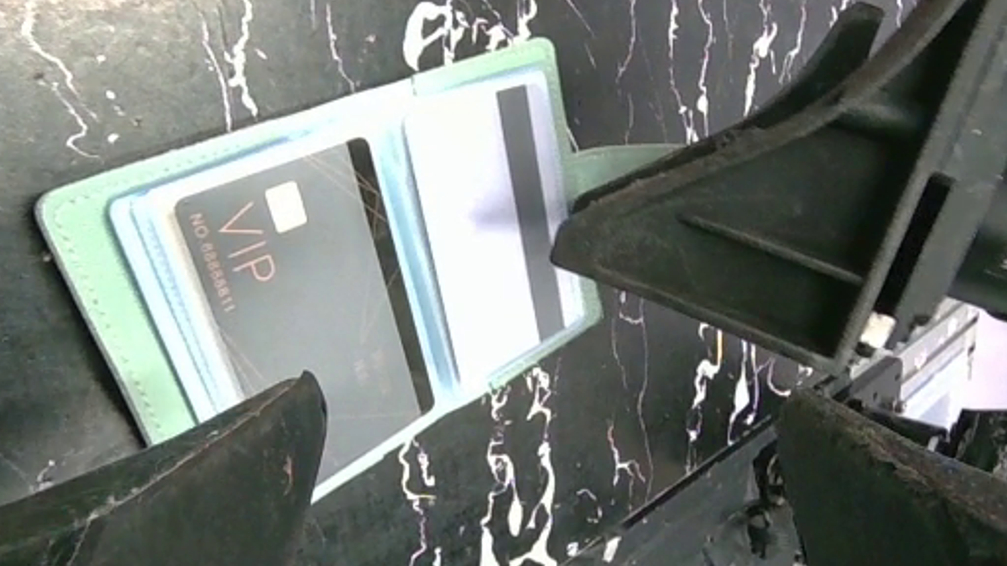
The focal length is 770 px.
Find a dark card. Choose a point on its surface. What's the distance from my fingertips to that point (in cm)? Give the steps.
Where the fingertips would meet: at (547, 406), depth ≈ 14.9 cm
Dark card: at (292, 252), depth ≈ 19.3 cm
Forward = object depth − fingertip depth = 19.3 − 14.9 = 4.4 cm
Right of the fingertips ≈ -6.4 cm
Down from the fingertips ≈ -3.3 cm
Total distance = √(forward² + right² + down²) = √(4.4² + (-6.4)² + (-3.3)²) = 8.4 cm
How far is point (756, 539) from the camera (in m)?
0.442
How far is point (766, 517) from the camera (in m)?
0.439
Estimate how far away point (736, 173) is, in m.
0.200
